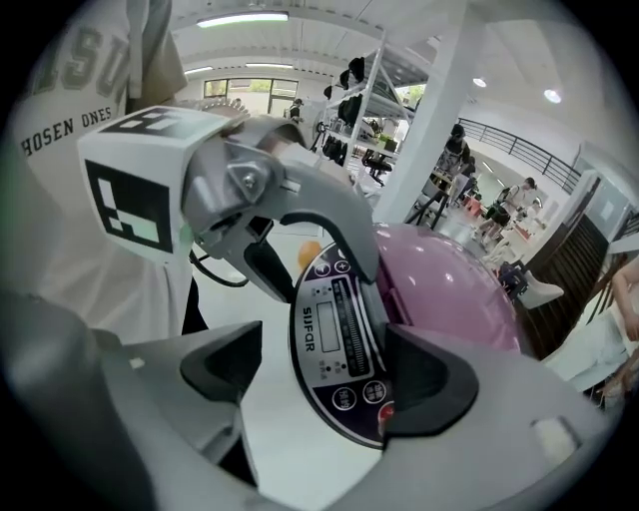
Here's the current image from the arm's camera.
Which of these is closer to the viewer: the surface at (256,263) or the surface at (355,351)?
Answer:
The surface at (355,351) is nearer.
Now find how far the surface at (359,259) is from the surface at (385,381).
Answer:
Close to 89 mm.
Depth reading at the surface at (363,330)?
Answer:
Estimated at 103 mm.
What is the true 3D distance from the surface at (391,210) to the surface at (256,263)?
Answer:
That's roughly 1423 mm.
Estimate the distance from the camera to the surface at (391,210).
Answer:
That's 1306 mm.
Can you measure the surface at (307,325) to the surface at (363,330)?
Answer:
About 44 mm.
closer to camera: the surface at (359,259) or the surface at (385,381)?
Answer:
The surface at (385,381) sits closer.
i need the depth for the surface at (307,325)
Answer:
Around 111 mm.
